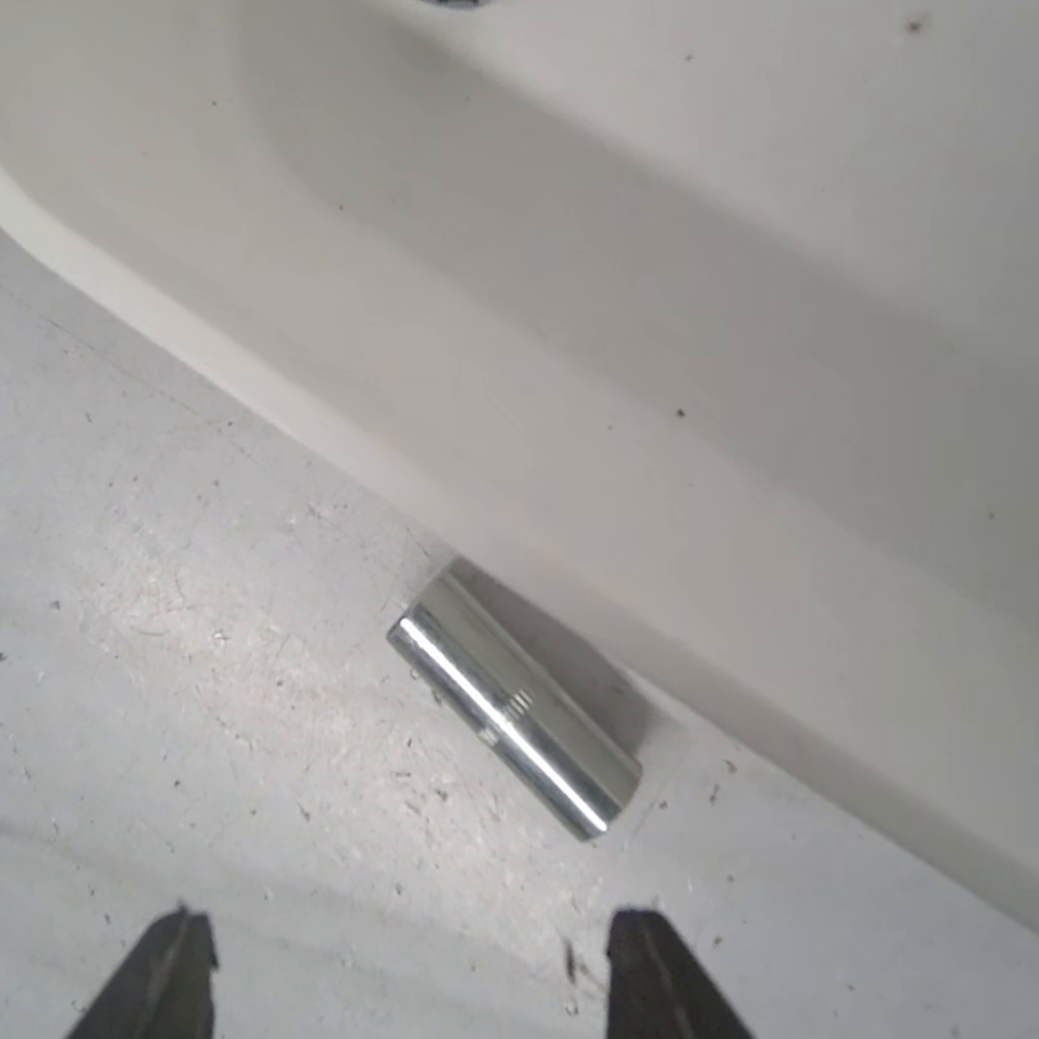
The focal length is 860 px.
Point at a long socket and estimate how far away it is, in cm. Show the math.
Location: (516, 700)
Endpoints: (484, 737), (551, 674)
Apparent span = √((551 − 484)² + (737 − 674)²) = 92 px
Real span ≈ 1.6 cm
Depth = focal length × real span ÷ apparent span = 860 × 1.6 ÷ 92 = 15.0 cm
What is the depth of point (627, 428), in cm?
15.1
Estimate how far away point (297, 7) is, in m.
0.158
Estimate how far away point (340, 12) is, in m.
0.156
